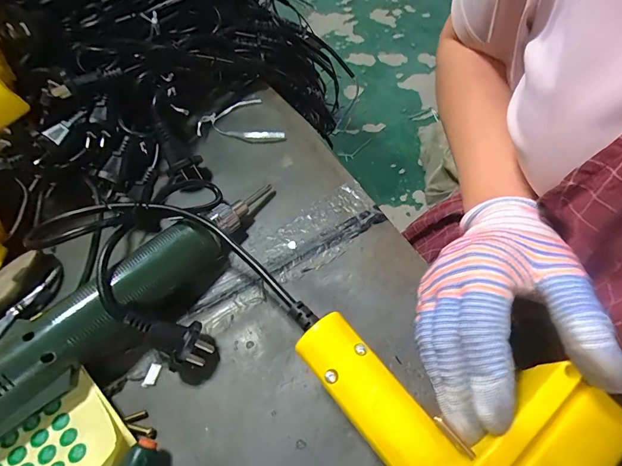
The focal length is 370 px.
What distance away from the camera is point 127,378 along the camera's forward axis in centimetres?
25.6

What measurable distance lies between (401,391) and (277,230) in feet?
0.54

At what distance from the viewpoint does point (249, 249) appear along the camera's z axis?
30.6cm

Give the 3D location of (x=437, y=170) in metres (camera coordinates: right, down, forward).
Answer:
(0.390, -0.192, 1.117)

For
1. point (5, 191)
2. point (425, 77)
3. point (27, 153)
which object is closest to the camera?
point (27, 153)

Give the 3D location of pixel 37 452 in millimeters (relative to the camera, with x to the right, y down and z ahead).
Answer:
(-157, 126, 220)

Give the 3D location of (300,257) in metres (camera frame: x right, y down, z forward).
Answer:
(-0.008, 0.019, 0.295)

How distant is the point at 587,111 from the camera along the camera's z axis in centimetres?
17.0

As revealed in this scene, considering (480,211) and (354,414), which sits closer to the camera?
(354,414)

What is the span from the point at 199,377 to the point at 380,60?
5.573ft

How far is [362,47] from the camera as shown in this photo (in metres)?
1.77

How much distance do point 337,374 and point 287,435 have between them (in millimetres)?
67

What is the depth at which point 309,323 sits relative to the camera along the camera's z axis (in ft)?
0.71

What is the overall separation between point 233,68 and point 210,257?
22.6 cm

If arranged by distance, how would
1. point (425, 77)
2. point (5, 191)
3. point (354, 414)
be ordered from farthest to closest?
point (425, 77) → point (5, 191) → point (354, 414)

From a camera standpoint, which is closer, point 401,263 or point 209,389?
point 209,389

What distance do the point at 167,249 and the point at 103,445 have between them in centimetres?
12.3

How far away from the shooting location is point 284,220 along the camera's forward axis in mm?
316

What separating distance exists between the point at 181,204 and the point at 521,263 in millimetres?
280

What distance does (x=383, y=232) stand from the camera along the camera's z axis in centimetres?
29.9

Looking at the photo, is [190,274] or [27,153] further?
[27,153]

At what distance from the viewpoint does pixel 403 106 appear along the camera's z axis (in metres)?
1.48

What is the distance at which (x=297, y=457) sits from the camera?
0.724 feet
